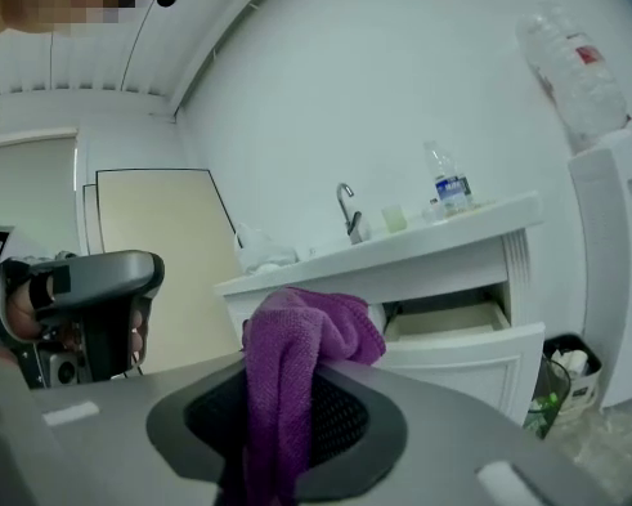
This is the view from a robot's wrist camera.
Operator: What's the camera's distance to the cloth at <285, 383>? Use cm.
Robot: The cloth at <285, 383> sits about 6.2 centimeters away.
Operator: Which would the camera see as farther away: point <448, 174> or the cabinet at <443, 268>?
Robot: I'd go with point <448, 174>.
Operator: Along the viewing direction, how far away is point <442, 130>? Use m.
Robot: The depth is 0.657 meters.
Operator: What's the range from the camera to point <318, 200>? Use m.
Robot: It's about 1.025 meters away.
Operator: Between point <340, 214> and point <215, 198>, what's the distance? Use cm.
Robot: Around 110.2 centimeters, point to point.
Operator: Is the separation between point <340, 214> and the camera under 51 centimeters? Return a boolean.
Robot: False
